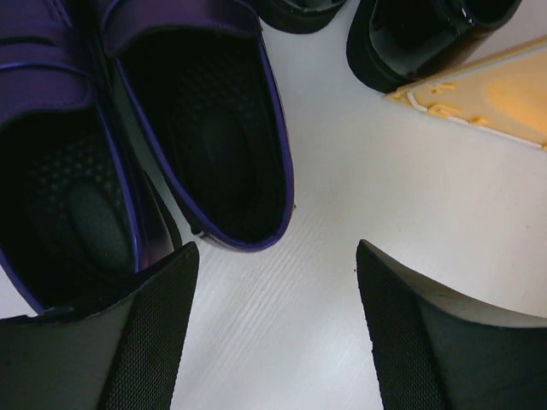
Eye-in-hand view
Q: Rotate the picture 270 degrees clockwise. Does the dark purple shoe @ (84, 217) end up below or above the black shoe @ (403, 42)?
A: Below
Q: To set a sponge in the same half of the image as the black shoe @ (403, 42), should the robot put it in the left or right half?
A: Right
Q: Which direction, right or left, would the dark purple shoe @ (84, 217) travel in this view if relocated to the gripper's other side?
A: Right
